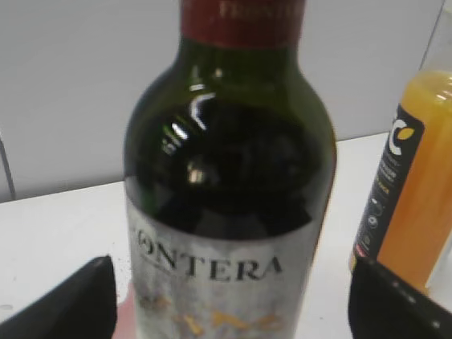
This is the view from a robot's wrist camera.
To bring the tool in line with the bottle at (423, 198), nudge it right.
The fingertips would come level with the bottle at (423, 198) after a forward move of 9.3 cm.
